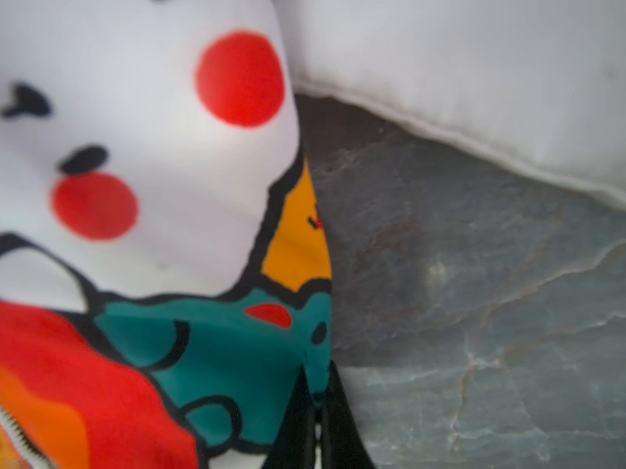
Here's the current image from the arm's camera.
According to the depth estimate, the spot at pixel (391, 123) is 0.068m from the camera.
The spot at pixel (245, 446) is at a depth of 0.089m.
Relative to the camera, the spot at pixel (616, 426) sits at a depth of 0.093m.
